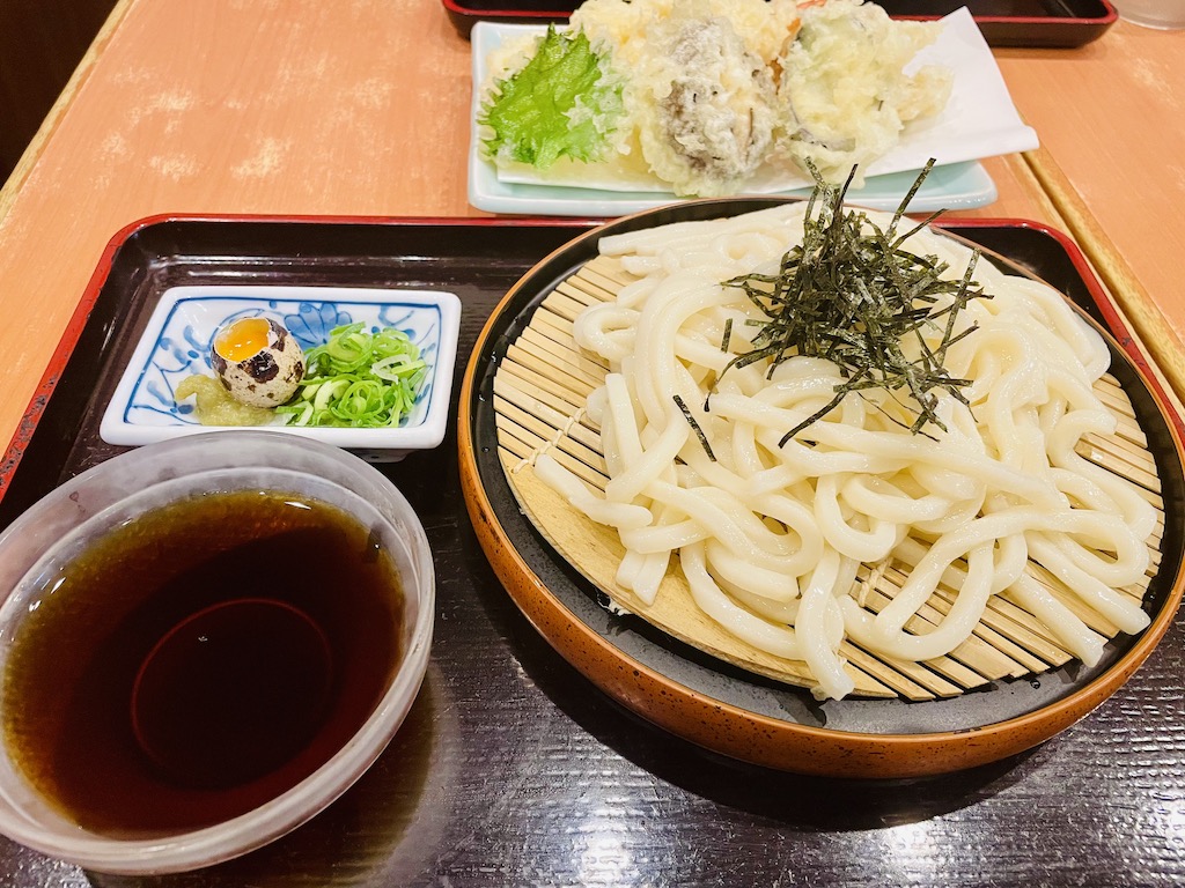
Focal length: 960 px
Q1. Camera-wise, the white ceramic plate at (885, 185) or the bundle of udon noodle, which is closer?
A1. The bundle of udon noodle.

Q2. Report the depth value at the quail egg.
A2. 12.1 inches.

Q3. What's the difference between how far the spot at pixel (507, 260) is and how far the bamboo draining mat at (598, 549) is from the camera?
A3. 4.5 inches.

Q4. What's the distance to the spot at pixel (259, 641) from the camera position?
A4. 10.0 inches.

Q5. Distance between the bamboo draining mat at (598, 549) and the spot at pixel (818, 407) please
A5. 2.8 inches.

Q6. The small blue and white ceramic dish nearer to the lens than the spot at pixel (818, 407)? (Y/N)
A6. N.

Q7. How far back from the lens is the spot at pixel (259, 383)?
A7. 12.2 inches.

